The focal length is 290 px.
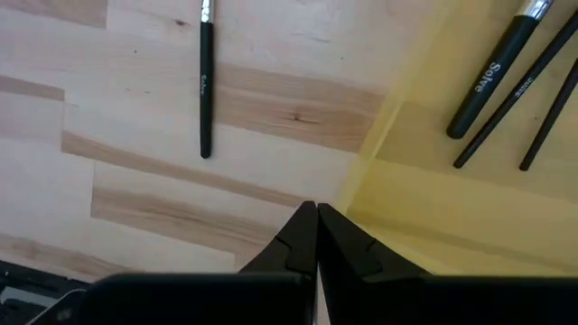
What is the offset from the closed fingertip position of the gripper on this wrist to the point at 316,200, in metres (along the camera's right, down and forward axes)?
(0.007, 0.006, 0.087)

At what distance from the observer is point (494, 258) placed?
0.621 feet

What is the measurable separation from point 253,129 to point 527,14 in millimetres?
166

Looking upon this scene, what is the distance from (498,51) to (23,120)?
312mm

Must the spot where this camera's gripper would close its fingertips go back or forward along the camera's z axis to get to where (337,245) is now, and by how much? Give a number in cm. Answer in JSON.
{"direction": "back", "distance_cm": 3.7}

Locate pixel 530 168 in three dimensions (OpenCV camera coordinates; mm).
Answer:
(147, 2, 176)

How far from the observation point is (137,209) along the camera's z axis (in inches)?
8.35

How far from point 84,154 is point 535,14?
0.292 metres

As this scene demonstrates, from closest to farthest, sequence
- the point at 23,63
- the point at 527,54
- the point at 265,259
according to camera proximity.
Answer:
the point at 265,259 < the point at 527,54 < the point at 23,63

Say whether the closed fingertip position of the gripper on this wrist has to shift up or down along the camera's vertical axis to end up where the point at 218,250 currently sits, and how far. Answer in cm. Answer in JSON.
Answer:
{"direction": "down", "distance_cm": 4.3}

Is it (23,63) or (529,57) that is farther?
(23,63)

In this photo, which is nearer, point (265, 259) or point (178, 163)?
point (265, 259)

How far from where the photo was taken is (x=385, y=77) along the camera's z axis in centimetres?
17.7

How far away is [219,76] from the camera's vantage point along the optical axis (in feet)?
0.615

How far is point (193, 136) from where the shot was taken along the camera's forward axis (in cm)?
19.7

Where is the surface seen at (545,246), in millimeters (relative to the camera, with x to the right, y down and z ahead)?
(162, 51, 184)

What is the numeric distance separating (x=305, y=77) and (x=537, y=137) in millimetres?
143

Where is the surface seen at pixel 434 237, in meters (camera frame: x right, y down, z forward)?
(0.095, 0.048, 0.192)

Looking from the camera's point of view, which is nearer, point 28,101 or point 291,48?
point 291,48

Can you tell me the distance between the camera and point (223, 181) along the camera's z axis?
201 mm

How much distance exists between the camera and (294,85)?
184 mm

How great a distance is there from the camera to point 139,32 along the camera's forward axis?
18.7cm

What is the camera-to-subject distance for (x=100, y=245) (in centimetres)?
22.1

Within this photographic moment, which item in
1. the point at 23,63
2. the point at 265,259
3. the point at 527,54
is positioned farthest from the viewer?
the point at 23,63

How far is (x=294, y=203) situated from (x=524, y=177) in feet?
0.470

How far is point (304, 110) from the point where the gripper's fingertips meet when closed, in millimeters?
93

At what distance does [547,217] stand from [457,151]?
0.070 meters
